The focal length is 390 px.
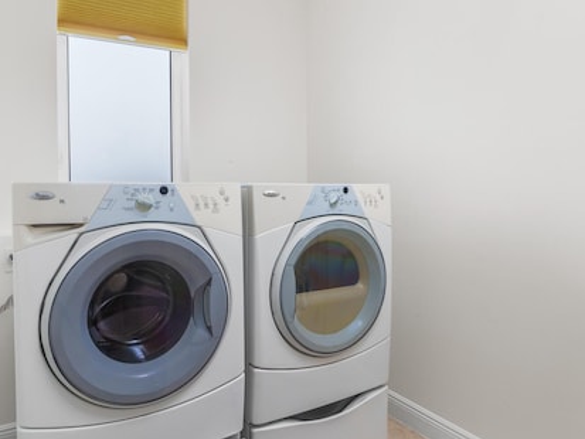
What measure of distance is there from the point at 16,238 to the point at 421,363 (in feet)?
5.76

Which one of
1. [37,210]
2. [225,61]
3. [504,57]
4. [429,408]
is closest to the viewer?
[37,210]

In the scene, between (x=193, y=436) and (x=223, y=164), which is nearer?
(x=193, y=436)

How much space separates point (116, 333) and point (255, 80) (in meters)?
1.80

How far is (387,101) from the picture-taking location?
2.03 m

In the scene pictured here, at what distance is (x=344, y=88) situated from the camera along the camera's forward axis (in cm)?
231

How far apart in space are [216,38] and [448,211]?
1.64m

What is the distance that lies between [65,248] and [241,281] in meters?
0.53

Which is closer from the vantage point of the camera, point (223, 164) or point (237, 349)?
point (237, 349)

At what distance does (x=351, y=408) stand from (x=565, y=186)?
1106 millimetres

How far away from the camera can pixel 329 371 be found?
147 centimetres

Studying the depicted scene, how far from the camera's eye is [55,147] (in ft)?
5.96

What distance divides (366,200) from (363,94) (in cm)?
92

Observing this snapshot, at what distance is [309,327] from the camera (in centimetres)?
142

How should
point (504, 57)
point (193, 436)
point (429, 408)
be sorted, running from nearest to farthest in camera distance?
point (193, 436) → point (504, 57) → point (429, 408)

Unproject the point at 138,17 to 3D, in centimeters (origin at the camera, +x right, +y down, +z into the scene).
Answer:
(-85, -111, 203)

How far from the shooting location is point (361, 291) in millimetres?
1563

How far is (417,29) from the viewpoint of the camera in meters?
1.85

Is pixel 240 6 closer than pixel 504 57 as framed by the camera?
No

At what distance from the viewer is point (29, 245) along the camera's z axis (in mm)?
967

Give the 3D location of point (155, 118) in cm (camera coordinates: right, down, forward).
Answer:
(-84, -62, 228)

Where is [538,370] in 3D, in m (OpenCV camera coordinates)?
(0.89, 0.54, 1.49)

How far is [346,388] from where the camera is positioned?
5.02 feet
